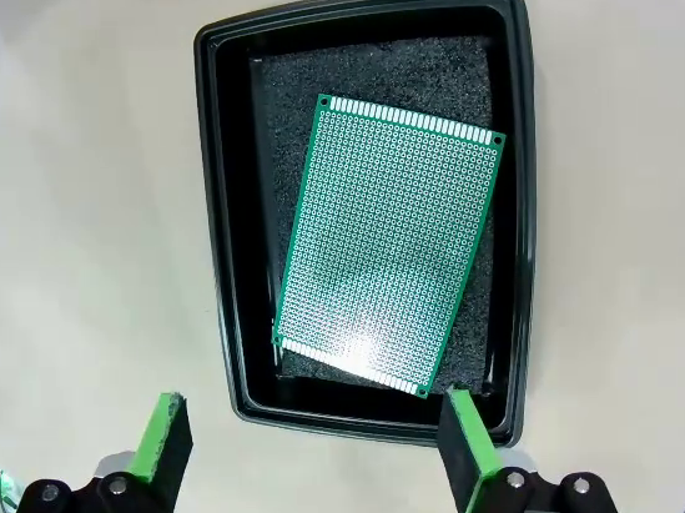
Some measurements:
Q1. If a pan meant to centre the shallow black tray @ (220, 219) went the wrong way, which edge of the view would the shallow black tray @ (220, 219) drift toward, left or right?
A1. Left

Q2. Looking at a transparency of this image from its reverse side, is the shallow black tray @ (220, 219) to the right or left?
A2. Right

